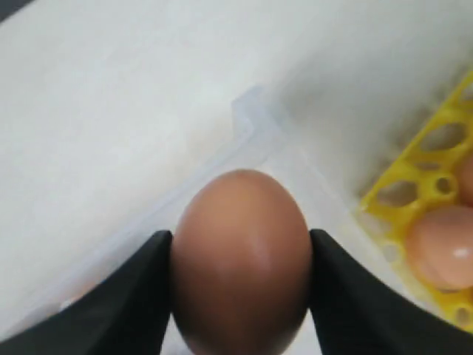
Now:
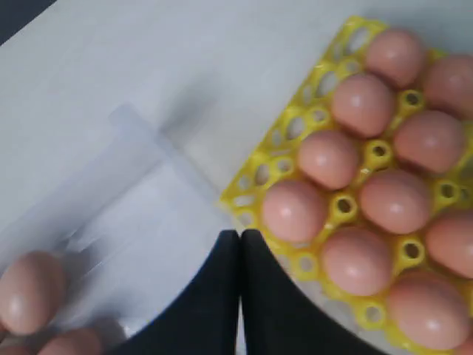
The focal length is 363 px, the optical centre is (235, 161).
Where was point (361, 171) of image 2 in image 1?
out of view
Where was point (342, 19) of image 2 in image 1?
out of view
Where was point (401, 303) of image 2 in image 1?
out of view
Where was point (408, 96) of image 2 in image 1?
out of view
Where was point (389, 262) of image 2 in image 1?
out of view
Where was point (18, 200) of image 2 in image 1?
[77, 201]
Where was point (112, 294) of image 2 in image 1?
hidden
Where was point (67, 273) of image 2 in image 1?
hidden
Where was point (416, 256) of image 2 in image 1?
out of view
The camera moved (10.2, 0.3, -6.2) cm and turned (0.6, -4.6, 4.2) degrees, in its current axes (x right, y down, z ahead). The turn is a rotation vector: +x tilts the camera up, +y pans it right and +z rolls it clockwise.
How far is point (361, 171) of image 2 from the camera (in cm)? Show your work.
In image 1: out of view, so can't triangulate
Depth by eye ≈ 24.8 cm
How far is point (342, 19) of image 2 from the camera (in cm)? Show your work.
In image 1: out of view, so can't triangulate
Depth by eye ≈ 33.9 cm
